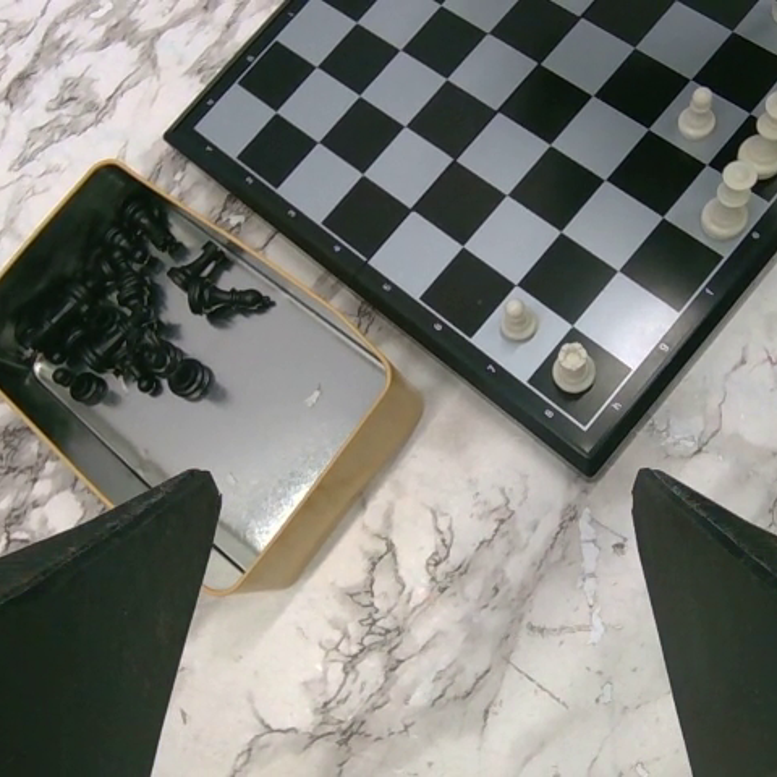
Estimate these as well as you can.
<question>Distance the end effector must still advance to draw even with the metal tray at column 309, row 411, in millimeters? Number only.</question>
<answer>125</answer>
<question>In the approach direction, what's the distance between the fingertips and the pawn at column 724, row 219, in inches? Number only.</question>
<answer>6.4</answer>
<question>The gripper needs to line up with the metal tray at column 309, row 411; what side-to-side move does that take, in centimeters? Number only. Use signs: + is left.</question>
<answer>6.0</answer>
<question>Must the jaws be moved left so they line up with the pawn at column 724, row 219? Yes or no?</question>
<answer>No.</answer>
